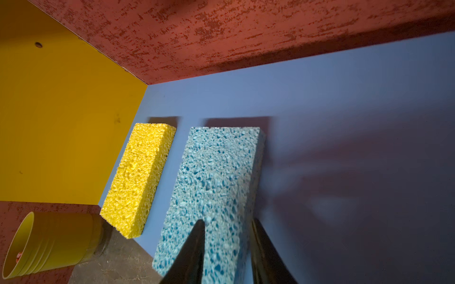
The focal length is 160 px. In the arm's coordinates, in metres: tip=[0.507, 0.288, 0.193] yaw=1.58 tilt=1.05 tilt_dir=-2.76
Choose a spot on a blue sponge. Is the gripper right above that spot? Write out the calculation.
Blue sponge: pixel (214, 195)
Spot straight below the gripper: (236, 228)
Error right in the image: about -0.019 m
Error up in the image: about 0.021 m
Image right, in the arm's axes = (cos(yaw), sin(yaw)) = (cos(1.58), sin(1.58)) = (-0.009, 1.000)
Image up, in the arm's axes = (-sin(yaw), cos(yaw)) = (-1.000, -0.009)
Move = error right * image right + error up * image up = -0.019 * (-0.009, 1.000) + 0.021 * (-1.000, -0.009) = (-0.021, -0.019) m
Goal = tip + move = (0.507, 0.288) + (-0.021, -0.019) = (0.486, 0.269) m
Distance to move = sqrt((-0.021)^2 + (-0.019)^2) = 0.028 m
Lined up (within 0.02 m)? 0.028 >= 0.02, so no
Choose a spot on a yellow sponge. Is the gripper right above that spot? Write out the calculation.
Yellow sponge: pixel (125, 209)
Spot straight below the gripper: (236, 228)
Error right in the image: about -0.140 m
Error up in the image: about 0.017 m
Image right, in the arm's axes = (cos(yaw), sin(yaw)) = (cos(1.58), sin(1.58)) = (-0.009, 1.000)
Image up, in the arm's axes = (-sin(yaw), cos(yaw)) = (-1.000, -0.009)
Move = error right * image right + error up * image up = -0.140 * (-0.009, 1.000) + 0.017 * (-1.000, -0.009) = (-0.016, -0.140) m
Goal = tip + move = (0.507, 0.288) + (-0.016, -0.140) = (0.491, 0.148) m
Distance to move = sqrt((-0.016)^2 + (-0.140)^2) = 0.141 m
Lined up (within 0.02 m)? 0.141 >= 0.02, so no
